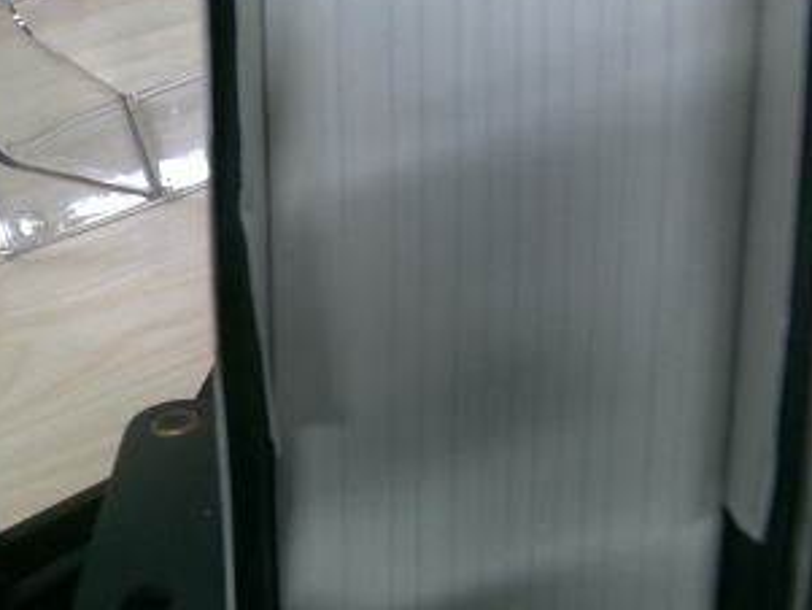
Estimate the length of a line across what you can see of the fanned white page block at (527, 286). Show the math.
Actual size ≈ 4.7 cm
Endpoints: (257, 286), (737, 286)
Size in pixels = 737 − 257 = 480 px
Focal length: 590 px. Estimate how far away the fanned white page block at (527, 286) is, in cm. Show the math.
Depth = focal length × actual size ÷ size in pixels = 590 × 4.7 ÷ 480 = 5.8 cm
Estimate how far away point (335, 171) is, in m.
0.055
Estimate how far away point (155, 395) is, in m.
0.266
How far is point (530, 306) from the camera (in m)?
0.057
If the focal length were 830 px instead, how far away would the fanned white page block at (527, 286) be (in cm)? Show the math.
Depth = focal length × actual size ÷ size in pixels = 830 × 4.7 ÷ 480 = 8.1 cm
